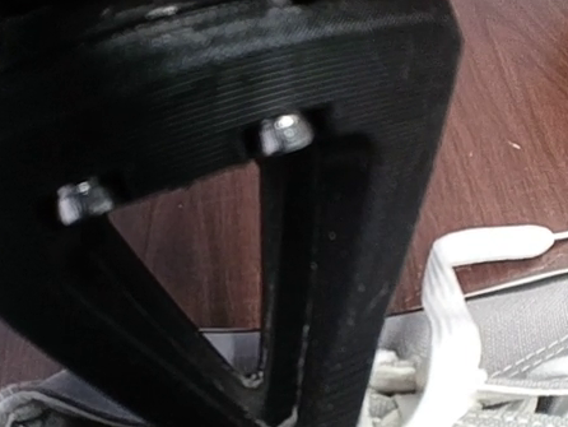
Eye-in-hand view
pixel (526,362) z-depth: 11.2 cm
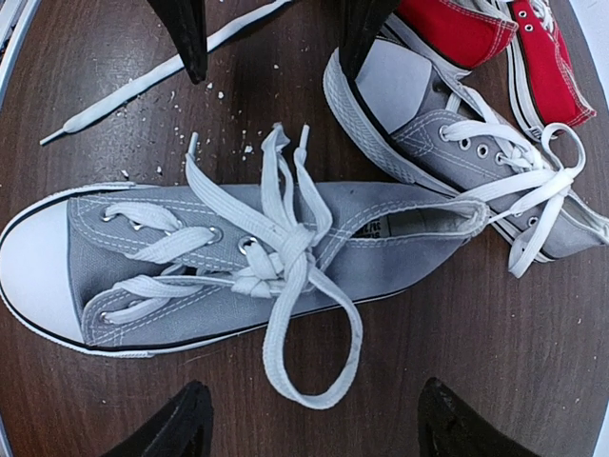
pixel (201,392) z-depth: 9.0 cm
